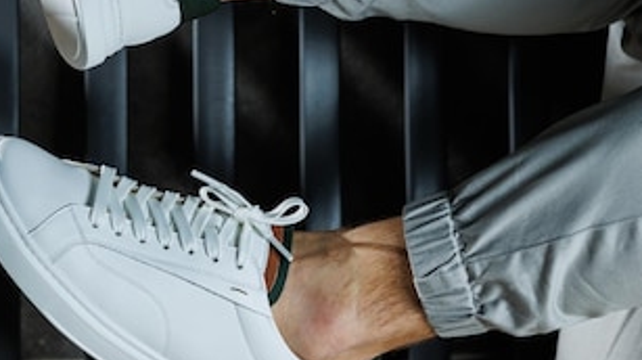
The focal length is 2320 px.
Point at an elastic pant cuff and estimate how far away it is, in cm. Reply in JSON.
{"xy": [440, 268], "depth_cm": 132.8}
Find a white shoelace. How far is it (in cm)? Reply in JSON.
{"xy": [191, 216], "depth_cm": 140.2}
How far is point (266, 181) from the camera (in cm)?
186.9
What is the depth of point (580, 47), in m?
1.759
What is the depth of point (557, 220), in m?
1.294
